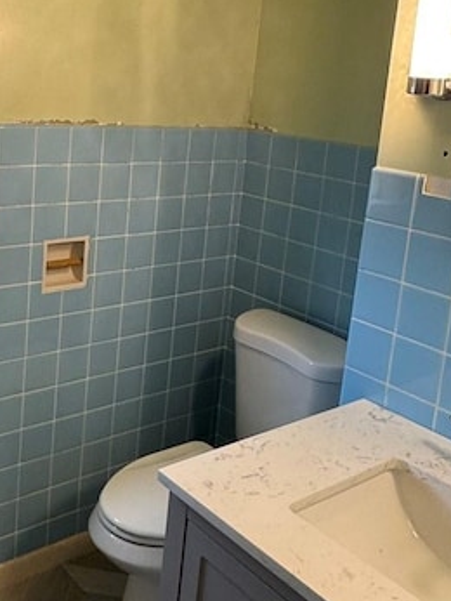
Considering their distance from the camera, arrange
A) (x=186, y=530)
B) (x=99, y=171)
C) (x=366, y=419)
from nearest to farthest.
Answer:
1. (x=186, y=530)
2. (x=366, y=419)
3. (x=99, y=171)

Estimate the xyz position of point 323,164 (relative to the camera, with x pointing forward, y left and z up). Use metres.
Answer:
(2.13, -0.29, 0.42)

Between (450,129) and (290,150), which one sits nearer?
(450,129)

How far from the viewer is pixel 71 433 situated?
218cm

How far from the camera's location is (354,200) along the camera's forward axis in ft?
6.77

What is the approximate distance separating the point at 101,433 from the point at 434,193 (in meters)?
1.30

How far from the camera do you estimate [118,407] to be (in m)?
2.28

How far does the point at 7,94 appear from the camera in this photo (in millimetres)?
1707

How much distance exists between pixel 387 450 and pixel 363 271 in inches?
14.9

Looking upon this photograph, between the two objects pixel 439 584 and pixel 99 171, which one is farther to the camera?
pixel 99 171

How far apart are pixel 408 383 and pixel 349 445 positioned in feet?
0.71

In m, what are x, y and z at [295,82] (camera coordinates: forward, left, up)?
(2.17, -0.22, 0.69)

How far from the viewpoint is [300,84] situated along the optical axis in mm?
2155

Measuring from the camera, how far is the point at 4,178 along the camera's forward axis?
1.76 metres

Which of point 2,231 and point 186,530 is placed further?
point 2,231

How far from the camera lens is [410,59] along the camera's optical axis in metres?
1.43

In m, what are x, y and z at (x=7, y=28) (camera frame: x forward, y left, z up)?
(1.65, 0.55, 0.69)

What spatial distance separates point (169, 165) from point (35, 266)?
53cm

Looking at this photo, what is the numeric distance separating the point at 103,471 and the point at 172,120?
1135mm

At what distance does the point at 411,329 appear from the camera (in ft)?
5.07

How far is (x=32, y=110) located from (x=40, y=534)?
129cm

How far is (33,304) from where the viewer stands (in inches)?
76.7

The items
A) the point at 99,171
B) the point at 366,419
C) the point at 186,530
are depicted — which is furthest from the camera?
the point at 99,171
